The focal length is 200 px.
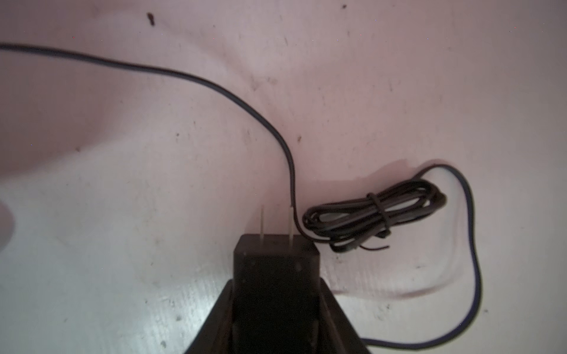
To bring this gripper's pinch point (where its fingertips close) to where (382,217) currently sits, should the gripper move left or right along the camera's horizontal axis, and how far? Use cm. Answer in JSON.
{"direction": "right", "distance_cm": 5.3}

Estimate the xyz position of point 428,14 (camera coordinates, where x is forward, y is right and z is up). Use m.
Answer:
(0.095, 0.075, 0.073)

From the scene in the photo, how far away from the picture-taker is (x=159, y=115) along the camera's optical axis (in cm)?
9.6

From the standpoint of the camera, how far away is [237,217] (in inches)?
3.97

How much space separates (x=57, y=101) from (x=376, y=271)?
0.18 meters

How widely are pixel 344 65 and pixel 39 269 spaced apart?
18.0 centimetres

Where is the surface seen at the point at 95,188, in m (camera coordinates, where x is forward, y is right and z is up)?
(0.098, -0.087, -0.006)

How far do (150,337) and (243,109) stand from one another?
12.1 cm

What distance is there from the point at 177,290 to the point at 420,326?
0.13 metres

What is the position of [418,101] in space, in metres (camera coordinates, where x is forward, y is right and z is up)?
(0.098, 0.073, 0.035)

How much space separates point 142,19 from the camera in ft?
0.30

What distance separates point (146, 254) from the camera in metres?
0.10

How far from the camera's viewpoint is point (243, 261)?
76 millimetres

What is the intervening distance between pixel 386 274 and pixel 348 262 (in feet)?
0.07

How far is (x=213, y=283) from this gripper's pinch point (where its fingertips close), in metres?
0.03

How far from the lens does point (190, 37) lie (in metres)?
0.09

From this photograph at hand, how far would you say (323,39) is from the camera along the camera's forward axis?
0.312 ft

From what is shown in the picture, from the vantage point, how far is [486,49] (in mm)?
97

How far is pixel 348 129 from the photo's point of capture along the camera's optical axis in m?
0.10

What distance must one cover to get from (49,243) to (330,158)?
146 mm

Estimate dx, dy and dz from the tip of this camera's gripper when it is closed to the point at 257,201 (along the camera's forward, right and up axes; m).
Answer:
(0.006, -0.007, 0.039)

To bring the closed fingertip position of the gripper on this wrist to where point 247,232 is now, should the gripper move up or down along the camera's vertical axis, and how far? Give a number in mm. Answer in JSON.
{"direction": "up", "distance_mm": 24}
